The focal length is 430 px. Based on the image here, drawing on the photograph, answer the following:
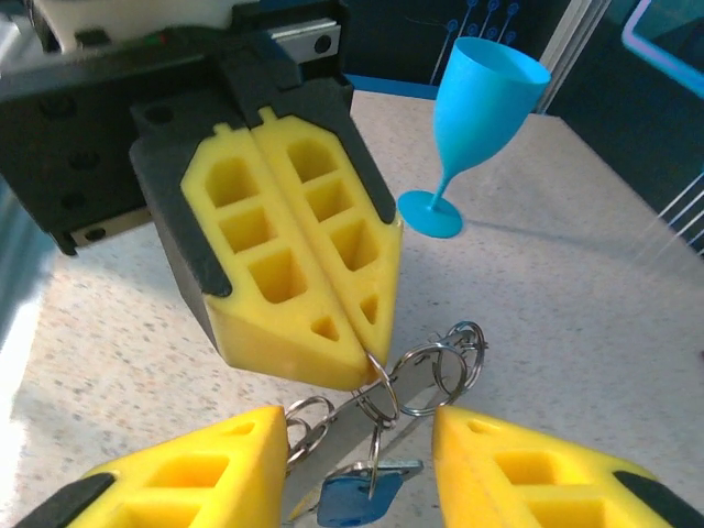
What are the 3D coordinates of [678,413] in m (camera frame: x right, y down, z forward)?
(0.271, 0.121, 0.356)

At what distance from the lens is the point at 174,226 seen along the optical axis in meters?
0.087

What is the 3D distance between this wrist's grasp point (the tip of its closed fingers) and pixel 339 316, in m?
0.025

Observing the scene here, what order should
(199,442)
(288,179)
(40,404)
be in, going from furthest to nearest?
(40,404)
(288,179)
(199,442)

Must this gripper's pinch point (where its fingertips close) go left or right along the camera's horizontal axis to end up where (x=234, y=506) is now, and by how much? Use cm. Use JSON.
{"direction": "left", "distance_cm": 1.8}

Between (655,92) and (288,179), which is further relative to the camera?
(655,92)

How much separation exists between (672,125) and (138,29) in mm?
692

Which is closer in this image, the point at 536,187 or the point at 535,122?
the point at 536,187

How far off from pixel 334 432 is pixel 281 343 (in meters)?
0.032

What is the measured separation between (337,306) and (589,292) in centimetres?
42.1

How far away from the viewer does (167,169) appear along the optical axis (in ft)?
0.297

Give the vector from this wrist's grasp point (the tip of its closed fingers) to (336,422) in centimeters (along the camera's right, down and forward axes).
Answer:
(-0.6, 0.3, 1.3)

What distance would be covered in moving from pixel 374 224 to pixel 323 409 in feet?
0.688

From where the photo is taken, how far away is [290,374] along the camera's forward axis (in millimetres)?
99

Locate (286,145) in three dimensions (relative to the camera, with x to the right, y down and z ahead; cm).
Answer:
(-1.6, -2.9, 10.1)

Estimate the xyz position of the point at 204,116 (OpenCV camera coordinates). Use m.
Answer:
(-0.034, -0.035, 0.099)

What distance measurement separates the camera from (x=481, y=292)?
0.399 meters

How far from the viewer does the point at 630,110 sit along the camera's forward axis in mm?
634

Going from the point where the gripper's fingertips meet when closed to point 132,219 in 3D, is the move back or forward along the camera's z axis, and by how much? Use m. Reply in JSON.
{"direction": "forward", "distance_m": 0.037}

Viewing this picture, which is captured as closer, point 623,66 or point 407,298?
point 407,298

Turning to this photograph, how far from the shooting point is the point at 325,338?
0.302ft

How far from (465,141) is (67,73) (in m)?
0.324

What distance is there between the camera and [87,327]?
0.283m

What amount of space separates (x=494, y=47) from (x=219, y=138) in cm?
35.8

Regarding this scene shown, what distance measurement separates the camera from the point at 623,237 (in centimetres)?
52.9

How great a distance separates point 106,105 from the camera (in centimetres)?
9.6

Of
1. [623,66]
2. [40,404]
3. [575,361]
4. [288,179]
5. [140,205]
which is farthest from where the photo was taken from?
[623,66]
